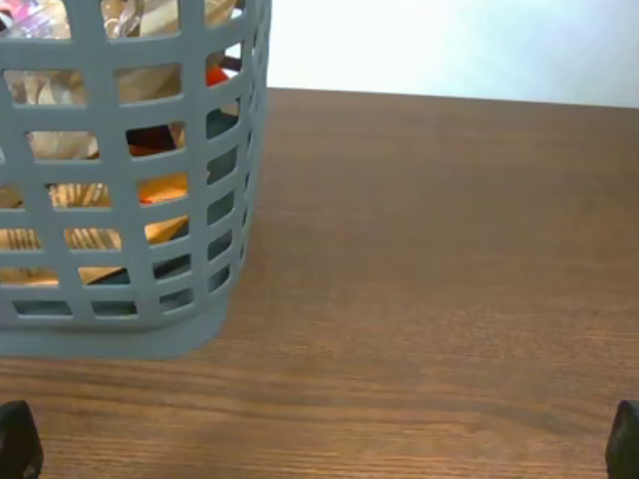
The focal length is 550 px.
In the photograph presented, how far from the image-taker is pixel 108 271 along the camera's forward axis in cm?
26.0

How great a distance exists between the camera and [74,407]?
0.28 metres

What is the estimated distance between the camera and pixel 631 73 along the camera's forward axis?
1.916 ft

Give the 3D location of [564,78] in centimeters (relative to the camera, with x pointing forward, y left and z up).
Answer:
(58.9, -26.9, 17.8)

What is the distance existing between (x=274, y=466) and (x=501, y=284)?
7.56 inches

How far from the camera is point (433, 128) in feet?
1.77

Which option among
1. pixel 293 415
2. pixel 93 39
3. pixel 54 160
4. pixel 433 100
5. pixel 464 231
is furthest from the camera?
pixel 433 100

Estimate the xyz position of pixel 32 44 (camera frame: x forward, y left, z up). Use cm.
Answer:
(17.6, 9.2, 6.3)

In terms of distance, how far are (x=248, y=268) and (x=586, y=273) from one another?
232mm

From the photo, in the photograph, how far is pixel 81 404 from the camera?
0.28 m

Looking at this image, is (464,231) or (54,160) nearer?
(54,160)

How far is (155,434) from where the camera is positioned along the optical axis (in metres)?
0.27

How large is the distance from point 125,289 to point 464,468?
0.18 meters

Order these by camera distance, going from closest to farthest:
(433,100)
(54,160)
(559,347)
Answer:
(54,160) < (559,347) < (433,100)

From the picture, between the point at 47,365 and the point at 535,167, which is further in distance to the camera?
the point at 535,167

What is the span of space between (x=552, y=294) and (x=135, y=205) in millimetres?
268

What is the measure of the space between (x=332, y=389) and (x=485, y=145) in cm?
32.3

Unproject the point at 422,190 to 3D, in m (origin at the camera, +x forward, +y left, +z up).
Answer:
(0.448, -0.085, 0.040)

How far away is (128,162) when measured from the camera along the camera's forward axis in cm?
20.9

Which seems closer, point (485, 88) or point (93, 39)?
point (93, 39)

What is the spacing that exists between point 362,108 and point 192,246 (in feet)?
1.21

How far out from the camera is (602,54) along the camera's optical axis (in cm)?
57.2

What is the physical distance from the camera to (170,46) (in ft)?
0.60
